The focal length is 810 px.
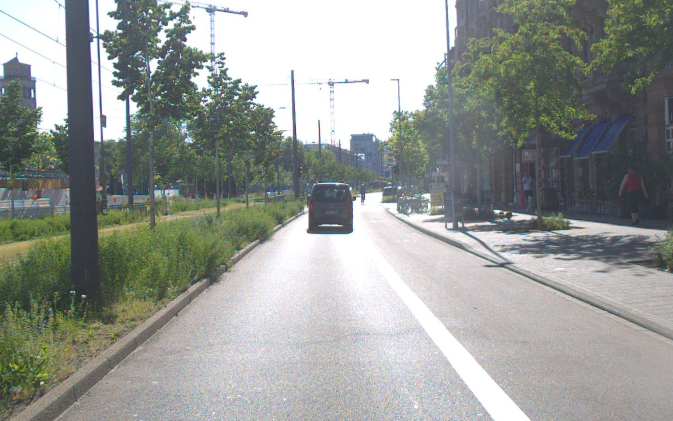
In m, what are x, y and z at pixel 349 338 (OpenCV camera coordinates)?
(0.13, 1.28, 8.55)

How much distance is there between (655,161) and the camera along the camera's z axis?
86.8 ft

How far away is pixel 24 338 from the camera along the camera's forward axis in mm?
6164

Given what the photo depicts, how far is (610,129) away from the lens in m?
30.4

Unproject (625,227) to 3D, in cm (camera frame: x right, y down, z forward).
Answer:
(818, 46, 2294)

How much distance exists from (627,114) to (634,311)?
21850mm

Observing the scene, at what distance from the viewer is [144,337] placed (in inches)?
324

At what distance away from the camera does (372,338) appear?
8.60 metres

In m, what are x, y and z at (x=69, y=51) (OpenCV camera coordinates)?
(-3.40, -1.92, 10.22)

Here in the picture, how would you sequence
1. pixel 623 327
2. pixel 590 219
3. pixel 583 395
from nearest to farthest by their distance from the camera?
pixel 583 395 → pixel 623 327 → pixel 590 219

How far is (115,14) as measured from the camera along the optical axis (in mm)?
15066

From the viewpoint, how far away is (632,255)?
16064mm

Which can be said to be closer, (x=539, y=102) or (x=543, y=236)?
(x=543, y=236)

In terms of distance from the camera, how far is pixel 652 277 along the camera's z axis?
12766mm

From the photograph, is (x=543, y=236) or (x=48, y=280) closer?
(x=48, y=280)

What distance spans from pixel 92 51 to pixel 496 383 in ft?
21.7

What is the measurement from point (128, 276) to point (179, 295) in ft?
2.86

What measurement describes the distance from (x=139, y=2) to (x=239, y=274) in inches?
202

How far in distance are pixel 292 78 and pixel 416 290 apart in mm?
47567

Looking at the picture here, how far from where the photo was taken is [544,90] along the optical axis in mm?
24440

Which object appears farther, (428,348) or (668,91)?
(668,91)

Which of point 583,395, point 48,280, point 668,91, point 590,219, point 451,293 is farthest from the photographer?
point 590,219

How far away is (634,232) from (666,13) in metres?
7.75
